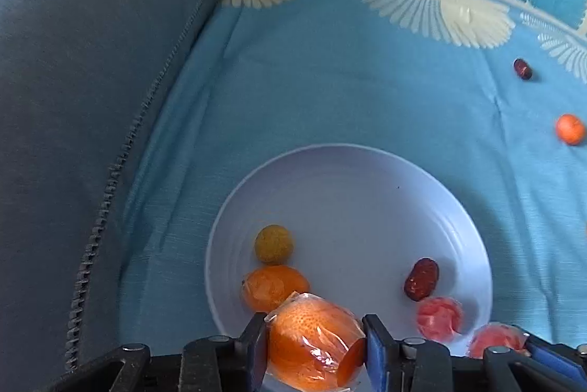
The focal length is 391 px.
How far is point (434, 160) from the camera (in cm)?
34.3
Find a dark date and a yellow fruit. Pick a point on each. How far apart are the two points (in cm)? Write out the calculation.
Dark date: pixel (421, 280), depth ≈ 26.0 cm
Yellow fruit: pixel (273, 244), depth ≈ 25.6 cm
Gap across the image ≈ 10.3 cm
Depth gap = 26.0 - 25.6 = 0.4 cm
Total distance = sqrt(gap across the image^2 + depth gap^2) = sqrt(10.3^2 + 0.4^2) = 10.3 cm
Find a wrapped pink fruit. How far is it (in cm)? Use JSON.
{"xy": [439, 316], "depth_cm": 24.2}
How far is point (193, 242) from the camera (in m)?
0.265
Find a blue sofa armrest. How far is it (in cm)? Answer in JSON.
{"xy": [42, 88], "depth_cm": 16.4}
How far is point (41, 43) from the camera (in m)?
0.164
